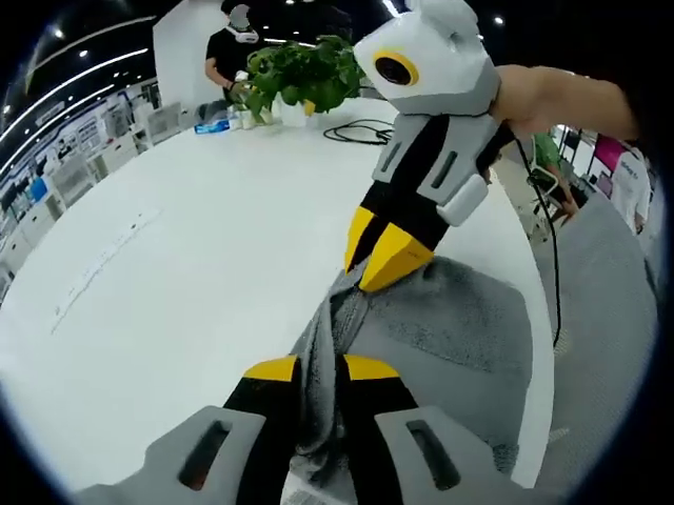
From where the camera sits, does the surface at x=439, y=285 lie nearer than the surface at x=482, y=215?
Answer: yes
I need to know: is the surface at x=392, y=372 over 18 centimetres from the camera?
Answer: no
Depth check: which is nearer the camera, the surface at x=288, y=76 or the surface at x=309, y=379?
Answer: surface at x=309, y=379
